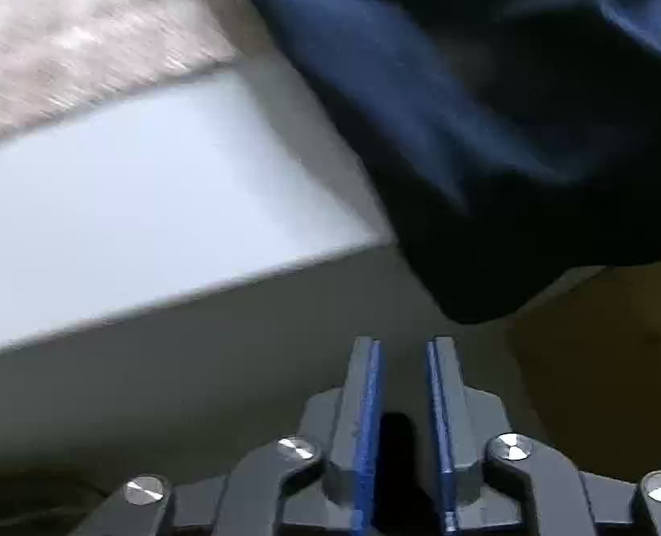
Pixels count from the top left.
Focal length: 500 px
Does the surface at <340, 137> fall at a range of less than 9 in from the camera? Yep
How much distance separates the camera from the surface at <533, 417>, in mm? 778 mm
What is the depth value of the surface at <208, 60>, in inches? 6.3 in
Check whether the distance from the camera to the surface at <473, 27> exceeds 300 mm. Nope
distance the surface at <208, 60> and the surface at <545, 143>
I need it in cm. 12.1 cm
